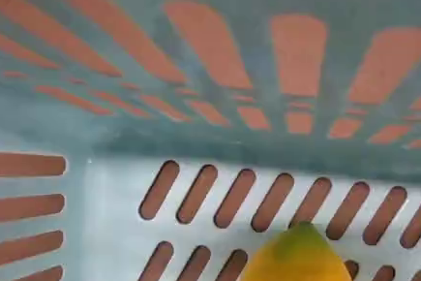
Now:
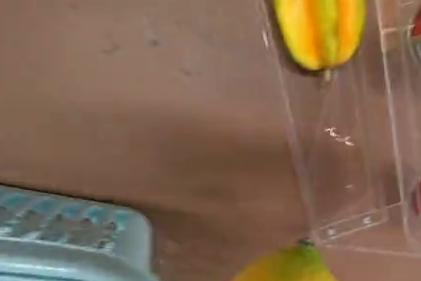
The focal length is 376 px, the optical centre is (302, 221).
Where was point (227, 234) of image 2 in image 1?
out of view
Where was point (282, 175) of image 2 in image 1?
out of view
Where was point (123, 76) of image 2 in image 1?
out of view
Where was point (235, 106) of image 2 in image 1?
out of view
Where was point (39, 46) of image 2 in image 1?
out of view
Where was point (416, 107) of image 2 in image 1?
out of view
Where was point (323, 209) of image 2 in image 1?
out of view
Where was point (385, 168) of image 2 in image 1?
out of view
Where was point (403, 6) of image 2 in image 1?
out of view
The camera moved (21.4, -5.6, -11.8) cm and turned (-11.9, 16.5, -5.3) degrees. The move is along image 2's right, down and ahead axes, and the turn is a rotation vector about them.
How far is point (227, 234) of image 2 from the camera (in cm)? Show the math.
In image 1: out of view, so can't triangulate
Depth ~ 38.2 cm
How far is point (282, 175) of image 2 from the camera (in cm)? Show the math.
In image 1: out of view, so can't triangulate
Depth ~ 37.4 cm
